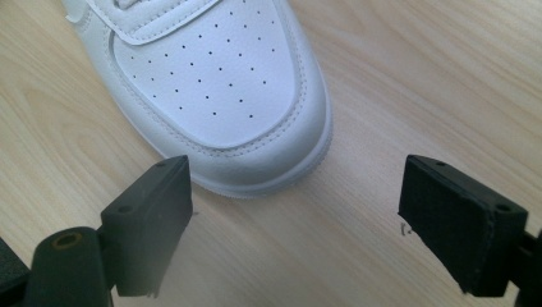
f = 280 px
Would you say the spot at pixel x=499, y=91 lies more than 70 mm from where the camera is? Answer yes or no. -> yes
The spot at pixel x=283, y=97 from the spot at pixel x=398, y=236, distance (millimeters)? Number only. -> 107
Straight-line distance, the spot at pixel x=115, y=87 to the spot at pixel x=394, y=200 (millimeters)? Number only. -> 155
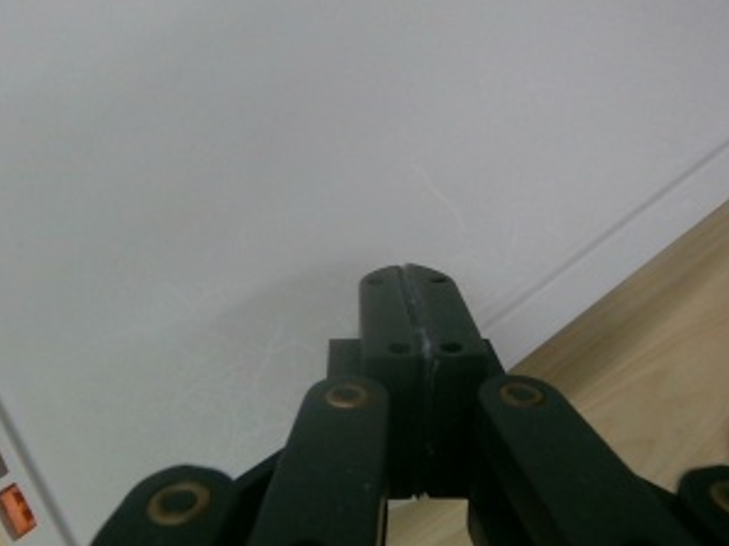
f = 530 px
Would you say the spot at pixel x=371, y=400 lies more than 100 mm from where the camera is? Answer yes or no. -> no
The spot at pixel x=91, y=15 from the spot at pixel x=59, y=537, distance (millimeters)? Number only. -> 124
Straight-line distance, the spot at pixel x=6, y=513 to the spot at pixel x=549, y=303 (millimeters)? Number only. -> 119
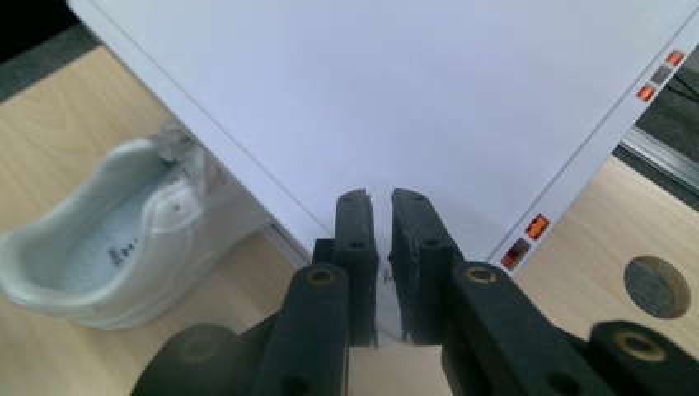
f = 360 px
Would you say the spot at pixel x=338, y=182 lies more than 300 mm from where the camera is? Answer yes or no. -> no
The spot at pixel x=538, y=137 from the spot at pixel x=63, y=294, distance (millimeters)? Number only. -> 272
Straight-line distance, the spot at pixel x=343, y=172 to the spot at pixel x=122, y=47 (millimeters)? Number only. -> 122
